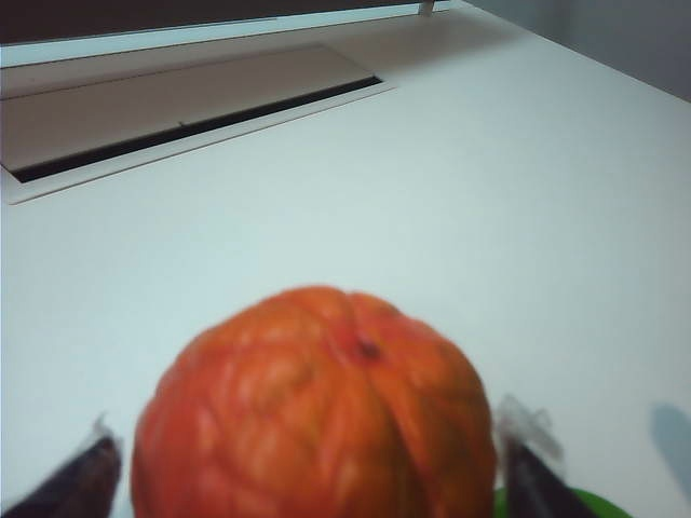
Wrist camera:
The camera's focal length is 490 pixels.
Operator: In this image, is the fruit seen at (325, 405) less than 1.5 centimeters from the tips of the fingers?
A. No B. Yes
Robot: A
